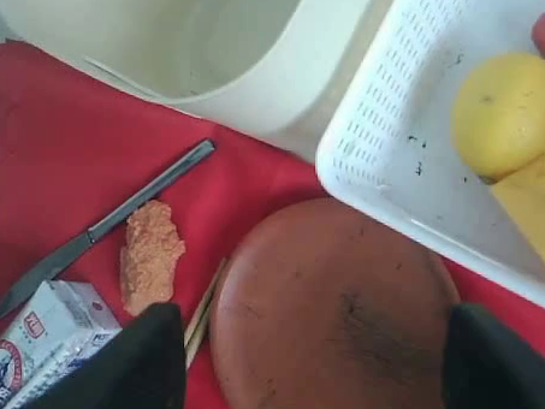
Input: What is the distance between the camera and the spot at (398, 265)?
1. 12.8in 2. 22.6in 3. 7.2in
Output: 1
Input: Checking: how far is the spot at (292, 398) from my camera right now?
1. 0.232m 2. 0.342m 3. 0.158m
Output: 2
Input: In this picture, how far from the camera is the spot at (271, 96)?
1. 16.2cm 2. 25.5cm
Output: 2
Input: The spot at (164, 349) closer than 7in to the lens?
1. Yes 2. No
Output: 1
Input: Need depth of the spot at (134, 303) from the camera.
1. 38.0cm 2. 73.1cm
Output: 1
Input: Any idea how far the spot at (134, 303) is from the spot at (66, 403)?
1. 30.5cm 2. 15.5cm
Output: 1
